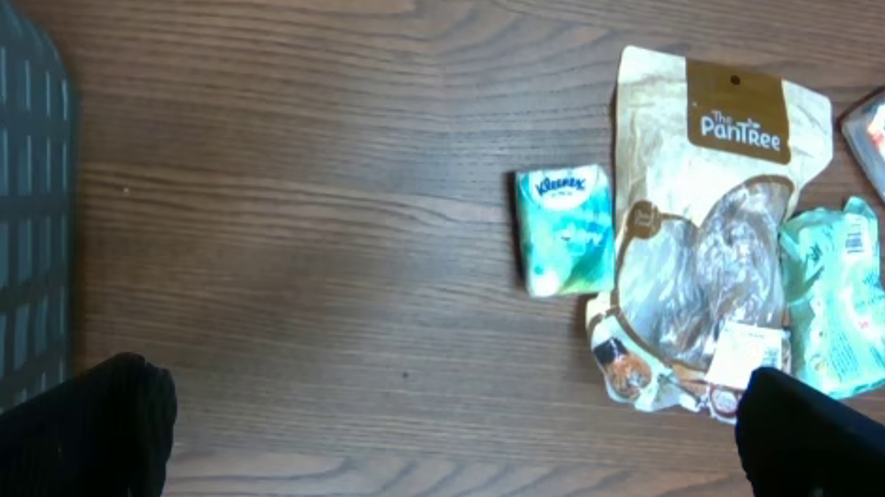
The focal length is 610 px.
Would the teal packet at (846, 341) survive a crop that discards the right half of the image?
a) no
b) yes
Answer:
a) no
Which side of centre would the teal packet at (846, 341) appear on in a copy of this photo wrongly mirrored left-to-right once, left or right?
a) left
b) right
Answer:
a) left
